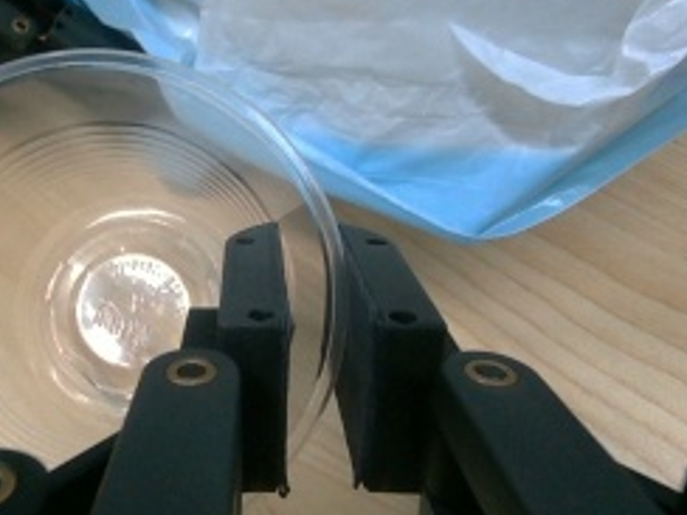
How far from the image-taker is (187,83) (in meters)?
0.121

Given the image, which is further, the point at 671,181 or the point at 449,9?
the point at 671,181

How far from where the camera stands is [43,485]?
53 millimetres

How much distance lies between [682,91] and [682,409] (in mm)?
92

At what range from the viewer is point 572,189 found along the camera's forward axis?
0.134 m

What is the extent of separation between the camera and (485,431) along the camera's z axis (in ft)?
0.211

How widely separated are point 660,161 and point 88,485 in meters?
0.221

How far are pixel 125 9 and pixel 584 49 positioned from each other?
0.441 ft

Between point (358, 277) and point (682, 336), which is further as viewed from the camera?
point (682, 336)

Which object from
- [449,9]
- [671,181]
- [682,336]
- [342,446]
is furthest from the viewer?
[671,181]

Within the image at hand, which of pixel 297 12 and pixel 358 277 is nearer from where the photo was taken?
pixel 358 277

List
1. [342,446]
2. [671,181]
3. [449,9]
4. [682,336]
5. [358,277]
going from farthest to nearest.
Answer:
[671,181], [682,336], [342,446], [449,9], [358,277]

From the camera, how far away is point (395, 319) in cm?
8.2

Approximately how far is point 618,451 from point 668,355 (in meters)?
0.034

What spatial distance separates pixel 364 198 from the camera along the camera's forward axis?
138 mm

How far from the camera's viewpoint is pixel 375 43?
0.392 feet

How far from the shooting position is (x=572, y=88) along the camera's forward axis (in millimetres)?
114

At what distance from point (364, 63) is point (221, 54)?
0.030 metres

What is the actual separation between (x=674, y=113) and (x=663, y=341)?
0.265ft

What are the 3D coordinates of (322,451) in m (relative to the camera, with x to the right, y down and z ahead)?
(-0.006, 0.051, 0.163)

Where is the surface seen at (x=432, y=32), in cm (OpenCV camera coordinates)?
(1.6, -4.1, 11.5)

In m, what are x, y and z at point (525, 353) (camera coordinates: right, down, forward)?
(0.050, 0.027, 0.184)

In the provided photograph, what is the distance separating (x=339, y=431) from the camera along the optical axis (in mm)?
166
